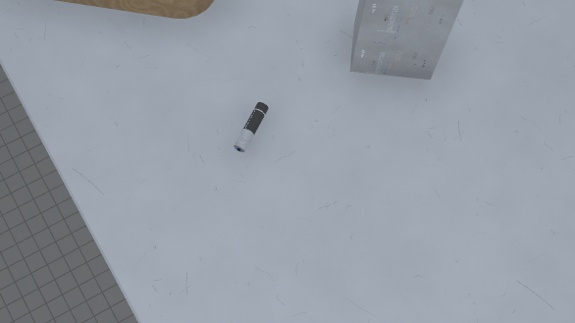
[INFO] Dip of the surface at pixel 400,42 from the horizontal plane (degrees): 90
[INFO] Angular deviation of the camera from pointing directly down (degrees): 22
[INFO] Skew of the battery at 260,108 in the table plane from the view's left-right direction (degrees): 64
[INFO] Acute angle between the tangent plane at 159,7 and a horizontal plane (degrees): 90
